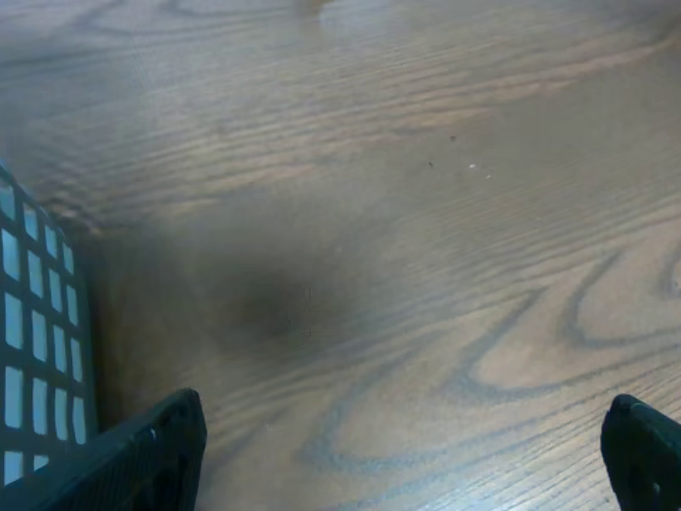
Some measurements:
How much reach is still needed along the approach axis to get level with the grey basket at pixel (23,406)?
Around 8.0 centimetres
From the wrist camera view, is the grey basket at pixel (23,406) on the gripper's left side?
Yes
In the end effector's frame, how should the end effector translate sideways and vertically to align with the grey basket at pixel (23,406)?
Left: 16.8 centimetres, down: 7.6 centimetres
